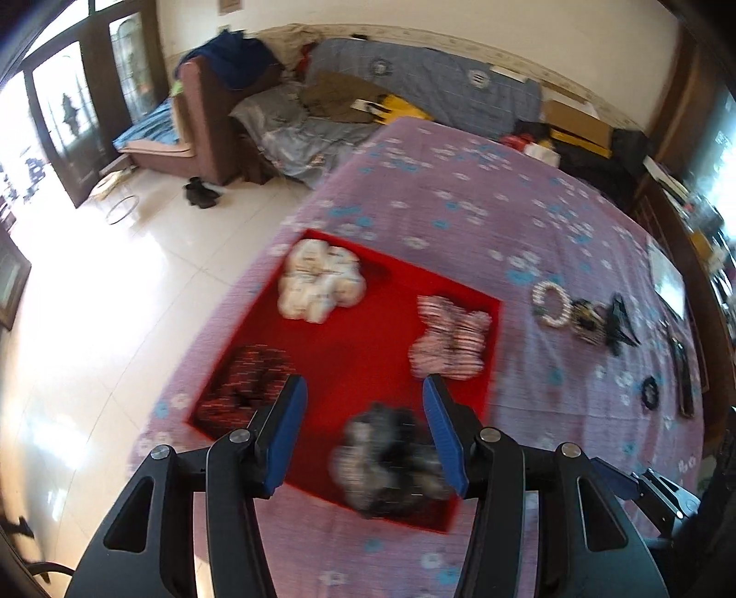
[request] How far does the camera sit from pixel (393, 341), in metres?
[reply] approximately 0.277 m
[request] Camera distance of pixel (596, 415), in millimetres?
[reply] approximately 244 mm
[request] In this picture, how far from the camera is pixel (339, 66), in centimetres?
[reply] approximately 126.7 cm
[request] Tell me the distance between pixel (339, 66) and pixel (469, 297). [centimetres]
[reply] approximately 178.5 cm
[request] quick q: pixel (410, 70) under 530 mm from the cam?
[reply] nope
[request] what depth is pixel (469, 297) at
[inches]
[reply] approximately 11.3 in
